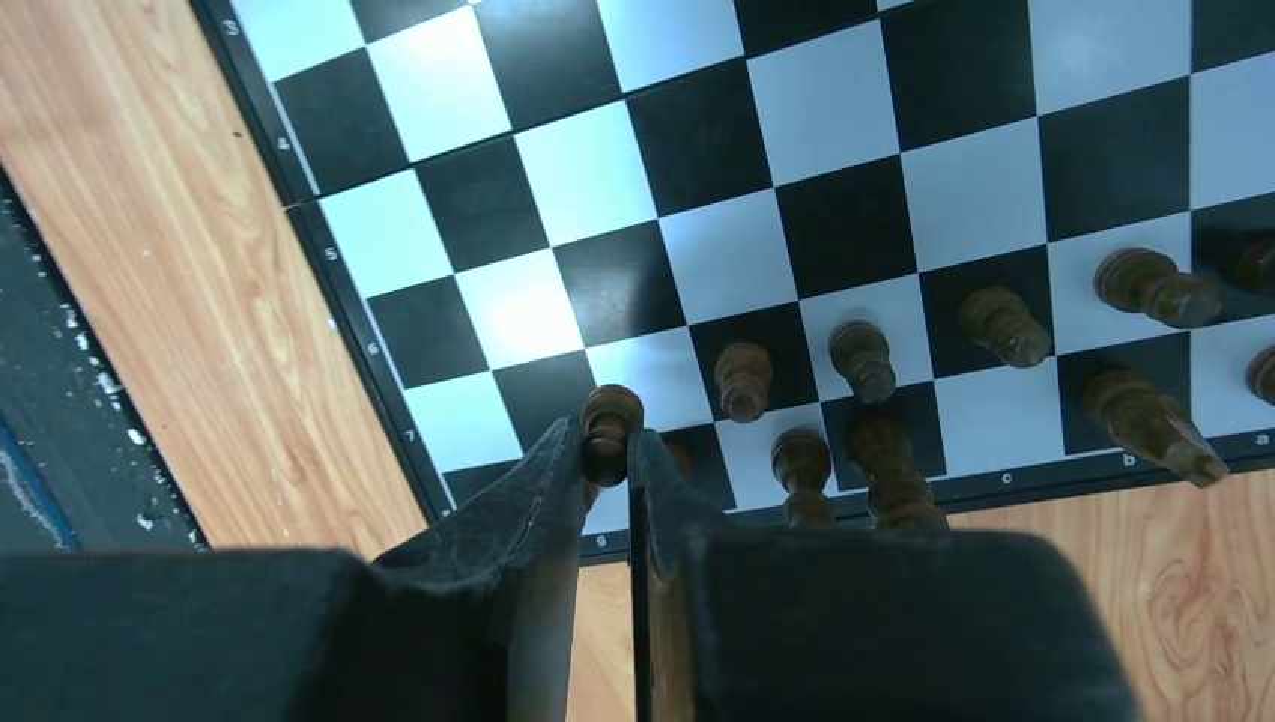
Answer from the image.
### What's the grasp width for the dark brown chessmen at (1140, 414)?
0.6 in

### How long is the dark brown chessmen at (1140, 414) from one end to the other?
1.5 in

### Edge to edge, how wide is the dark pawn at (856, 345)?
0.5 in

